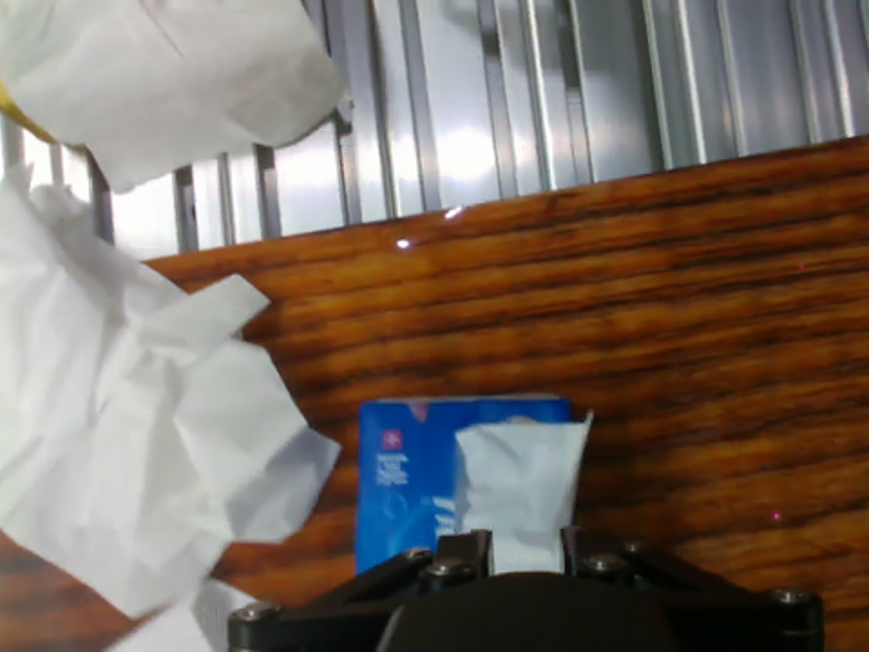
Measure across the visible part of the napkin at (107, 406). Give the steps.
Physical size ~ 13.6 cm
Edges: (18, 542), (183, 291)
Size in pixels = sqrt((183 - 18)**2 + (542 - 291)**2) = 300 px
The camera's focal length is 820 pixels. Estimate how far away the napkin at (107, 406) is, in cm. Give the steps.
Distance = focal length * physical size / size in pixels = 820 * 13.6 / 300 = 37.2 cm
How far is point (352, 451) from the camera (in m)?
0.396
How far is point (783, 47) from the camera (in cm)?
43.7
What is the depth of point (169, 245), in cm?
40.2
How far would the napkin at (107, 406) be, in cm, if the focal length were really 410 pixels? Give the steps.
Distance = focal length * physical size / size in pixels = 410 * 13.6 / 300 = 18.6 cm
